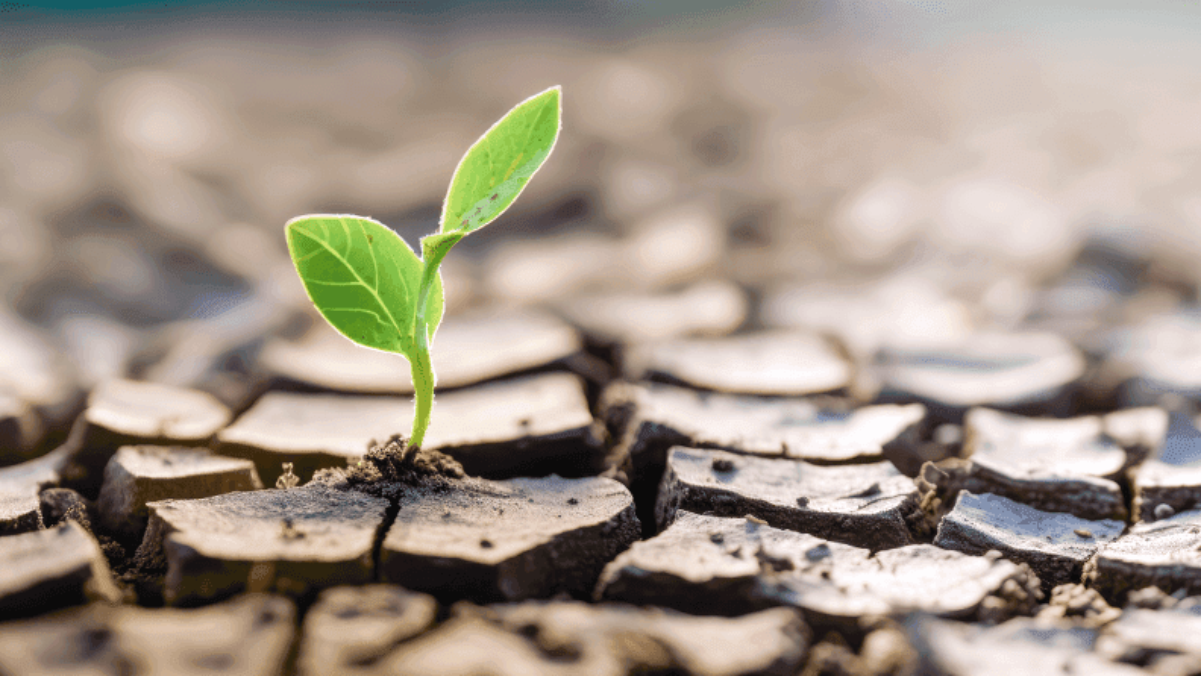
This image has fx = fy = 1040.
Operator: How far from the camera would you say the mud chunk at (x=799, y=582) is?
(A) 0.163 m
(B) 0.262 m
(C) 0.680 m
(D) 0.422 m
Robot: (A)
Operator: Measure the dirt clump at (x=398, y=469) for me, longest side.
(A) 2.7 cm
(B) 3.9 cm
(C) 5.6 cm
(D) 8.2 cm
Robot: (A)
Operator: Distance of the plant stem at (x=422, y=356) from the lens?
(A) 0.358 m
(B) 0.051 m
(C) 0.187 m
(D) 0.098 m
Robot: (C)
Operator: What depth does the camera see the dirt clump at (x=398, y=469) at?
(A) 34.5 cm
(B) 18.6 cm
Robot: (B)
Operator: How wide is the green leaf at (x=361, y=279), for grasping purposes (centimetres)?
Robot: 1.9 cm
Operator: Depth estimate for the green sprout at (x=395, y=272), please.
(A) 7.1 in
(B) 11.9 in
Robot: (A)
